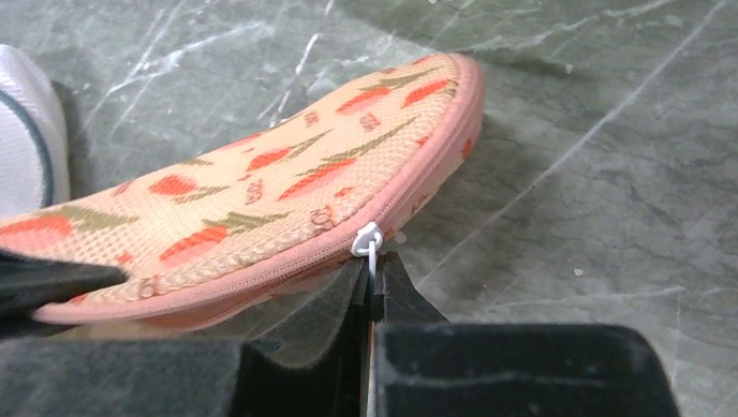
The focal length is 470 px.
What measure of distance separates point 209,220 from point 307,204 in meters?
0.044

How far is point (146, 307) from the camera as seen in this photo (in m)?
0.142

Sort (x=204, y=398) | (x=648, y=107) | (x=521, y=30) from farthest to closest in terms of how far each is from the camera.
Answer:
(x=521, y=30), (x=648, y=107), (x=204, y=398)

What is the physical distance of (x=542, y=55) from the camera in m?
0.249

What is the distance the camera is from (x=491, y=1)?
0.265 m

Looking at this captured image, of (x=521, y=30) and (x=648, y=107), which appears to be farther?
(x=521, y=30)

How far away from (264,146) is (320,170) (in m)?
0.052

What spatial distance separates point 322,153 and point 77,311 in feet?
0.306

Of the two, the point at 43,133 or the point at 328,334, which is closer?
the point at 328,334

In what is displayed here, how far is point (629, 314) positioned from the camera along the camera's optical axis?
0.218 meters

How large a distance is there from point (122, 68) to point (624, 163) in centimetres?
37.4

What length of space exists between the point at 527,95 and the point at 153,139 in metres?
0.273

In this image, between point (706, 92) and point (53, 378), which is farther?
point (706, 92)

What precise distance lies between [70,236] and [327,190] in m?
0.114

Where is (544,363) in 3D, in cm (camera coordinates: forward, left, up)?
(3.1, -1.2, -1.1)

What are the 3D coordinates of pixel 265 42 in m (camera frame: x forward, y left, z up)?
(0.328, 0.072, 0.116)

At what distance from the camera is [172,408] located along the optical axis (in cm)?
3.1

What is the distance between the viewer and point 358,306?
97 millimetres

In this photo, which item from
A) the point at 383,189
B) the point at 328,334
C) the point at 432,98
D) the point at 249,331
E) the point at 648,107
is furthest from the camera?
the point at 249,331

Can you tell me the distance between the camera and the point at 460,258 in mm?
255

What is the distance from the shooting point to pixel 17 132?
13.64 inches

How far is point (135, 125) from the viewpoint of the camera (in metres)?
0.370

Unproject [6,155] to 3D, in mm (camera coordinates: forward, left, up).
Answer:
(355, 266, 39)
